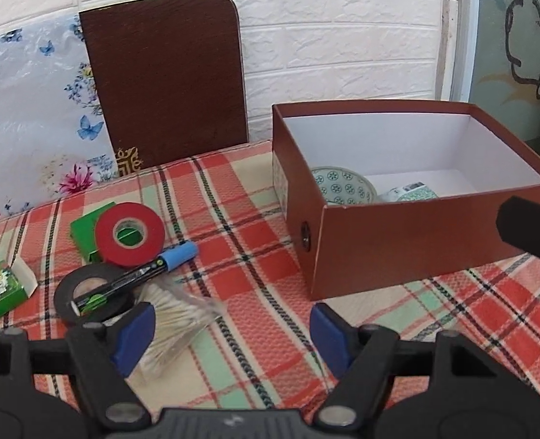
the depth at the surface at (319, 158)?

0.404 m

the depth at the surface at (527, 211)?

0.108 m

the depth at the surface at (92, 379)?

0.065 m

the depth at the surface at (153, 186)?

0.427 m

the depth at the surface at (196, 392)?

0.228 m

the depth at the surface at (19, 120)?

0.357 m

